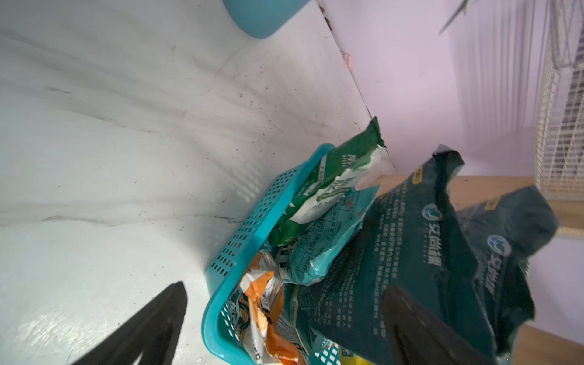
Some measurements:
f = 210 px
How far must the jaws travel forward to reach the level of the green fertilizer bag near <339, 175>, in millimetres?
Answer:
about 108 millimetres
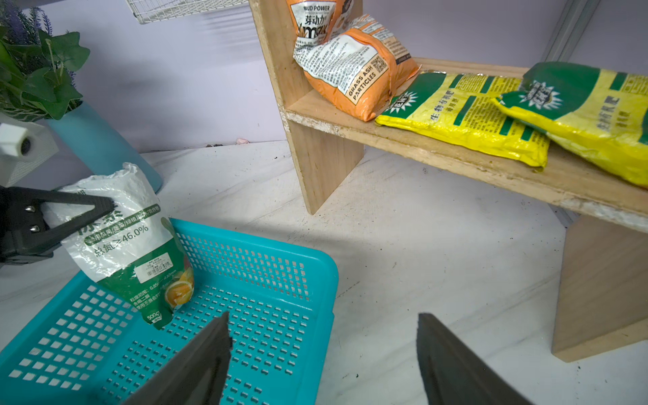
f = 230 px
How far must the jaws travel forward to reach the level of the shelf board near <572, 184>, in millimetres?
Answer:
about 86 millimetres
